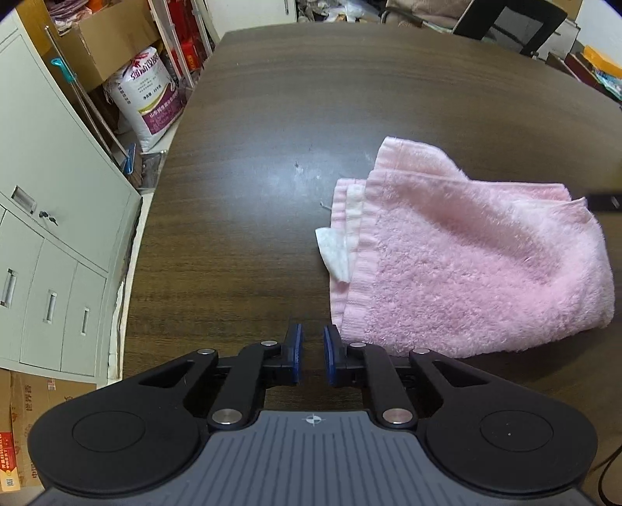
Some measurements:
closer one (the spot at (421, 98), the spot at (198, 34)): the spot at (421, 98)
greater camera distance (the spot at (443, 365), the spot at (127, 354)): the spot at (127, 354)
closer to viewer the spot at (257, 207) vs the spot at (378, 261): the spot at (378, 261)
